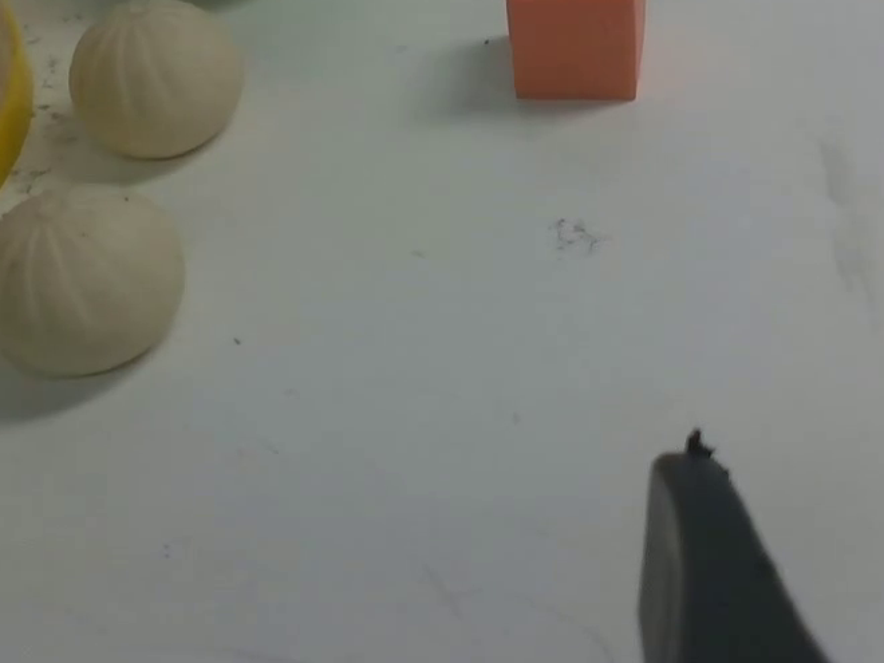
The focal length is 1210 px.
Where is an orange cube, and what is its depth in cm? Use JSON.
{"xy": [577, 14], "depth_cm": 32.4}
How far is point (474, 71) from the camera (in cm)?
36.2
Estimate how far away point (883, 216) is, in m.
0.289
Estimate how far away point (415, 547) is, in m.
0.251
